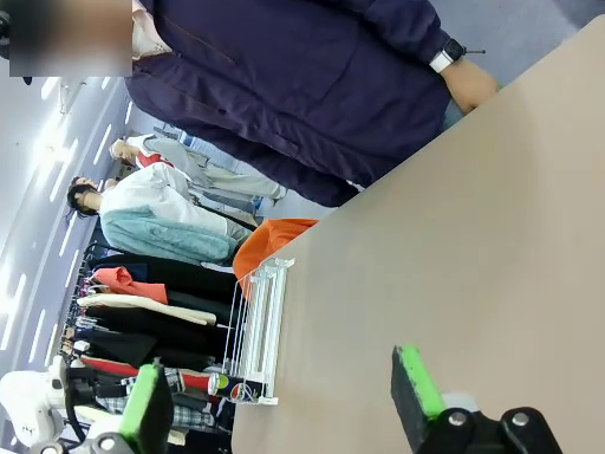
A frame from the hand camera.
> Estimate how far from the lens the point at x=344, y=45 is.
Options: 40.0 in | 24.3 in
24.3 in
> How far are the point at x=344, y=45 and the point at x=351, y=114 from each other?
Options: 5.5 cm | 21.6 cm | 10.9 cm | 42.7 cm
10.9 cm
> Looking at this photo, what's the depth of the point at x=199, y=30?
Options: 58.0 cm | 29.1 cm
58.0 cm
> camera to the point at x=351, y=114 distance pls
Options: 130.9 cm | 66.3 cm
66.3 cm
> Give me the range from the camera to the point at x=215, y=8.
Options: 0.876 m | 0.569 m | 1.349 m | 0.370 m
0.569 m
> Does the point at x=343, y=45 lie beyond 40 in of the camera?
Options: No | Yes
No
